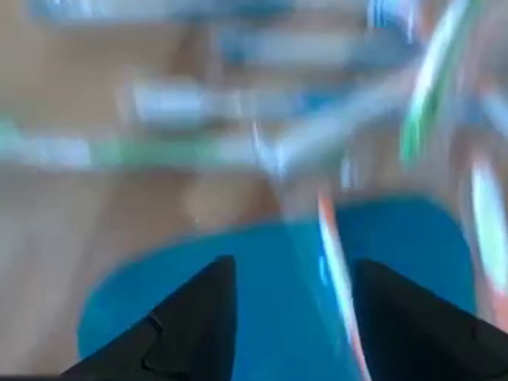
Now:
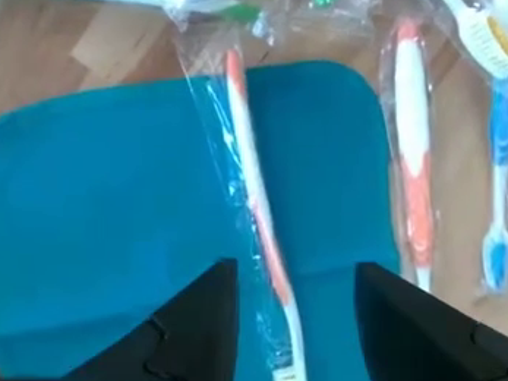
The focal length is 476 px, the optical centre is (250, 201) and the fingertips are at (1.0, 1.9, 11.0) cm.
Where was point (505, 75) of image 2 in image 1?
out of view
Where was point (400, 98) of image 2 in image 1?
[479, 223]
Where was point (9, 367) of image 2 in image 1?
out of view
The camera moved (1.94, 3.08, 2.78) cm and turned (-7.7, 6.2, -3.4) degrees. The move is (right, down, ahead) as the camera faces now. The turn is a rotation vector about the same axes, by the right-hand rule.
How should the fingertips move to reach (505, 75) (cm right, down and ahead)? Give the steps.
Same point in image 1: out of view, so can't triangulate
Depth by eye: about 20.2 cm
Right of the camera: about 11.0 cm
Down from the camera: about -5.4 cm
From the fingertips = (right, down, depth) - fingertips = (11.0, -5.4, 20.2) - (1.0, 1.9, 11.0) = (10.0, -7.3, 9.2) cm
Between the fingers? no
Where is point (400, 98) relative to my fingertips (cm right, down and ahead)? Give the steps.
Same point in image 1: (479, 223)
Lens distortion: small
Without the rotation = (479, 223) rotated by (7.7, -6.2, 3.4) degrees = (419, 171)
Shift in y = 171 - 98 = 73 px
Pixels from centre = 171 - 201 = -30 px
Depth = (focal length * move down - pixels from centre * move ahead) / shift = (476 * 3.08 - (-30) * 2.78) / 73 = (1466.08 - (-83.4)) / 73 = 1549.48 / 73 = 21.2 cm
Right of the camera = (x - centre x) * depth / focal length = (400 - 250) * 21.2 / 476 = 6.7 cm
Down from the camera = (y - centre y) * depth / focal length = (98 - 201) * 21.2 / 476 = -4.6 cm
From the fingertips = (right, down, depth) - fingertips = (6.7, -4.6, 21.2) - (1.0, 1.9, 11.0) = (5.7, -6.5, 10.2) cm
Between the fingers? no
